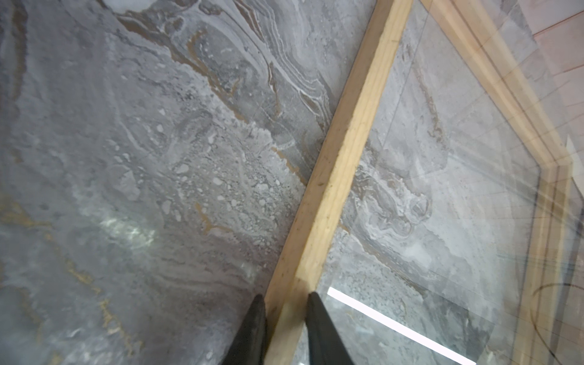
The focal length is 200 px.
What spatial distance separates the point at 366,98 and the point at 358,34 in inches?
2.07

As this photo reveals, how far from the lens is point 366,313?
138mm

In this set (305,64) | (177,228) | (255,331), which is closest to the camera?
(255,331)

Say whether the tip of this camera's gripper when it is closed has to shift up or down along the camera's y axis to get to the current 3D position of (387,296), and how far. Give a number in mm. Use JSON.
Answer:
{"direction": "down", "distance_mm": 22}

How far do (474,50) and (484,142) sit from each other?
0.084 metres

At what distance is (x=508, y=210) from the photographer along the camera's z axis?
9.09 inches

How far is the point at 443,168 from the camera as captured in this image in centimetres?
17.8

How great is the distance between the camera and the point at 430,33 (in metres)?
0.173

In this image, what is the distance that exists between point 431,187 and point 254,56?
6.48 inches

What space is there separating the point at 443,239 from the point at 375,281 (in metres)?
0.085

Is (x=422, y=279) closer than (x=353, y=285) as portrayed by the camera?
No

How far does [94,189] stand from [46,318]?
4.6 centimetres

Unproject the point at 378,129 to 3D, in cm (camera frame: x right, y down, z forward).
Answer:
(6.6, -3.9, 14.5)

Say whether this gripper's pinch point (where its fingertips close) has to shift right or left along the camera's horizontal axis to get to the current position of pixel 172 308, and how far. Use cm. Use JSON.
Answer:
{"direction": "left", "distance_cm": 4.9}

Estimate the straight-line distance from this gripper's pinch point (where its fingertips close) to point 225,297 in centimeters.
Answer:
2.9

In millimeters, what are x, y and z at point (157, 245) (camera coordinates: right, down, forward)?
(-55, 23, 88)

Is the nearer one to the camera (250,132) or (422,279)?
(250,132)

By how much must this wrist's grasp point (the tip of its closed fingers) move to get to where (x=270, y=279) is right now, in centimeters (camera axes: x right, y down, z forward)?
(-0.7, -0.5, 1.6)

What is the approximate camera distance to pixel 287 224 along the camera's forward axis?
11.5 cm

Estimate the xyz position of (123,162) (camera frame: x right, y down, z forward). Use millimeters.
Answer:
(-66, -10, 84)

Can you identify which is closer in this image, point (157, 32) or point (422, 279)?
point (157, 32)

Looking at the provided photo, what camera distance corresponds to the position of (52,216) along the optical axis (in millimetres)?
75

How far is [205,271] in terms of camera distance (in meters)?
0.096

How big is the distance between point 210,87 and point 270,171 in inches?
1.89

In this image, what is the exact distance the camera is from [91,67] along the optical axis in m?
0.080

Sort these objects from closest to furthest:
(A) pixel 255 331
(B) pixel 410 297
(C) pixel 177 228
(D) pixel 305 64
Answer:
(A) pixel 255 331 → (C) pixel 177 228 → (D) pixel 305 64 → (B) pixel 410 297

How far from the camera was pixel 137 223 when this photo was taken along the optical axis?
0.281 feet
